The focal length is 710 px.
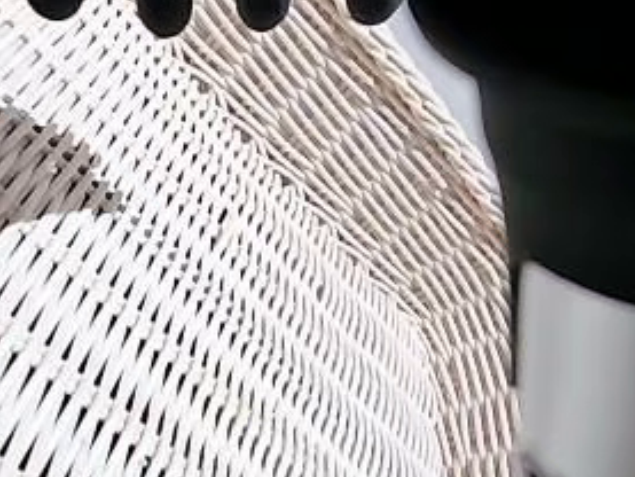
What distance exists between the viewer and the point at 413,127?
28.5 cm

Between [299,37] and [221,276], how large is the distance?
95mm

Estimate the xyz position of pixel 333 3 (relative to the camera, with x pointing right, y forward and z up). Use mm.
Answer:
(5, 255, 83)

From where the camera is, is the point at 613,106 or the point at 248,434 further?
the point at 248,434

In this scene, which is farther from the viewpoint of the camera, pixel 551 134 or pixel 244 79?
pixel 244 79

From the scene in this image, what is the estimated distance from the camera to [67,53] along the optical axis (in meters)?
0.201

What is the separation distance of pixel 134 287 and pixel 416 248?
15.6cm

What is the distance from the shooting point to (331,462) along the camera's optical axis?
0.756ft

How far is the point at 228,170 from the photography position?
0.249m

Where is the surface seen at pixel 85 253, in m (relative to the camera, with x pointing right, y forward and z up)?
(-0.060, 0.177, -0.004)

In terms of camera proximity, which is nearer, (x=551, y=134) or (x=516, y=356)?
(x=551, y=134)

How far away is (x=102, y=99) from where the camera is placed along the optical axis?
20.6 centimetres

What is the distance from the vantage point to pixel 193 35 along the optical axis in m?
0.249

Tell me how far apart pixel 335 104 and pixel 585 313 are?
0.214 metres

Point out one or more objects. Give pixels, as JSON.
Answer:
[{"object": "weave", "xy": [115, 427]}]

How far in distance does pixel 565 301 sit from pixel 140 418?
0.126 m

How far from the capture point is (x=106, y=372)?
6.57 inches

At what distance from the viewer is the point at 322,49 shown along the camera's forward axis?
26.2 centimetres
